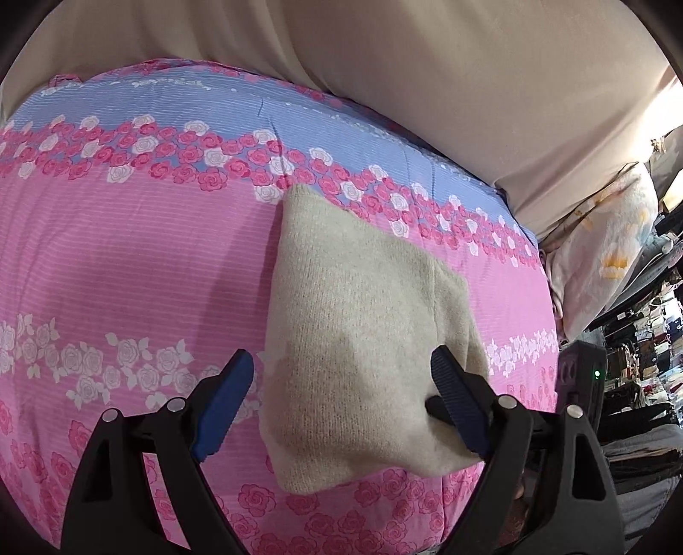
Query: Let me check the distance from the beige knit garment at (363, 324) to pixel (445, 255). Answer in a sentence.
Result: They're about 25.5 centimeters apart.
Query: Estimate the distance from the camera to the pink floral bedsheet at (127, 255). Tell me briefly.
Result: Approximately 17.8 centimeters.
Query: Estimate depth: the beige knit garment at (363, 324). Answer in a sentence.
Result: It's about 20.2 centimeters away.
Query: Can you tell how far pixel (336, 353) is from the camera? Tell me briefly.
Result: Maybe 17.8 centimeters.
